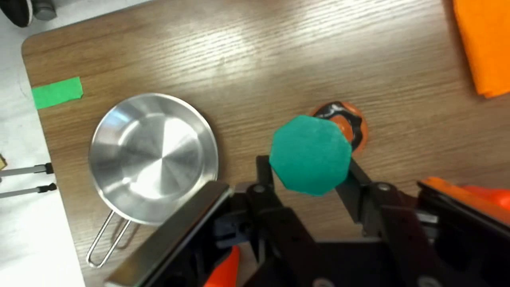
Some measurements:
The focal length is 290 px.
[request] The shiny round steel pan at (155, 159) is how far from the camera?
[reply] Approximately 0.323 m.
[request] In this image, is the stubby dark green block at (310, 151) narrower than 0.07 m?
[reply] Yes.
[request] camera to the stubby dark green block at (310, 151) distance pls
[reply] Approximately 0.146 m.
